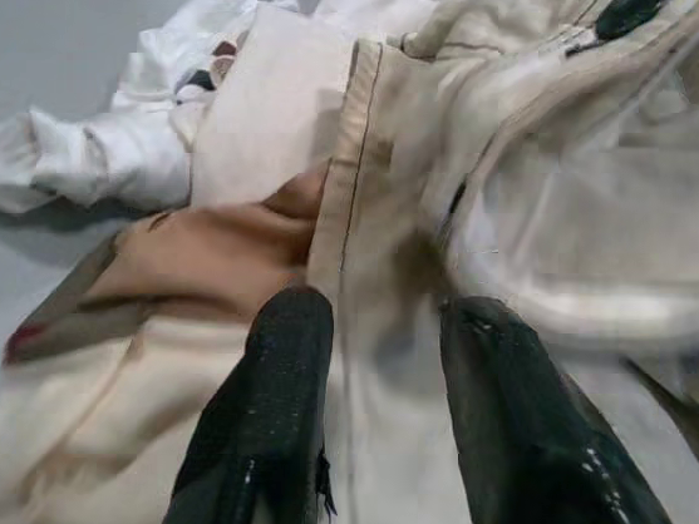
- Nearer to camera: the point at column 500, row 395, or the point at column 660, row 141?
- The point at column 500, row 395.
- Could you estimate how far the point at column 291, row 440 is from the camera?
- Roughly 0.061 m.
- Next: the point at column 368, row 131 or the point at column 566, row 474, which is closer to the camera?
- The point at column 566, row 474.
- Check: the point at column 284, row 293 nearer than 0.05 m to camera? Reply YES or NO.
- NO.
